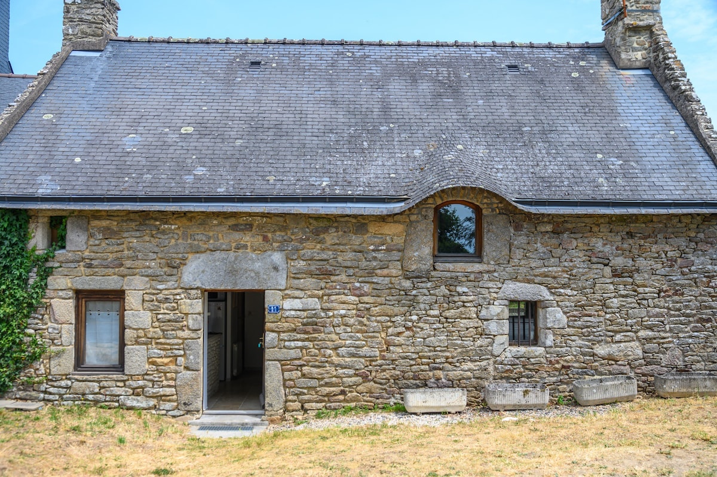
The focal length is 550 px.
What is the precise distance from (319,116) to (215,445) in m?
5.51

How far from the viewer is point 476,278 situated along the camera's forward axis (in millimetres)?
8125

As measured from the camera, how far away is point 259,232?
7992mm

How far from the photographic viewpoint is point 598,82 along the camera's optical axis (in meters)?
10.6

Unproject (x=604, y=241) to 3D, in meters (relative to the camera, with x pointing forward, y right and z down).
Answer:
(8.27, 3.70, 0.05)

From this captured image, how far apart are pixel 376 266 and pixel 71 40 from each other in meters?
7.81

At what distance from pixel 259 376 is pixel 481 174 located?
18.8ft

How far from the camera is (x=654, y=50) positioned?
35.2 ft

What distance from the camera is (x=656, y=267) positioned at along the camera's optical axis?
831 centimetres

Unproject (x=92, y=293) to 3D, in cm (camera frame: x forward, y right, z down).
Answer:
(801, -387, 80)

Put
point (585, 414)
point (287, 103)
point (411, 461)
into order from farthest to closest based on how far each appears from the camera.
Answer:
point (287, 103)
point (585, 414)
point (411, 461)

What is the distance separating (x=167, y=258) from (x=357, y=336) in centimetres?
294

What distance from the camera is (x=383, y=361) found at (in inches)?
316

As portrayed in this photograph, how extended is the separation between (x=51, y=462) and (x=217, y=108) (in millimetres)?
6020

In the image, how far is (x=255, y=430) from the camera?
7680mm

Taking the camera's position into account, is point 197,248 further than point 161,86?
No

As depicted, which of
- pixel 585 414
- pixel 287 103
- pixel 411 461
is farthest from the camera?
pixel 287 103

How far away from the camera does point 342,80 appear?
1045 centimetres

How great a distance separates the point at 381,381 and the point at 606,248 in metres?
3.90

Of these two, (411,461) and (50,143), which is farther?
(50,143)

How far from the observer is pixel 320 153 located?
28.8ft

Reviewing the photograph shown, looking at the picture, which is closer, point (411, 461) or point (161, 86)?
point (411, 461)

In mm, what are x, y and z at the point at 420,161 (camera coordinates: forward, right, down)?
(8641, 978, -1203)
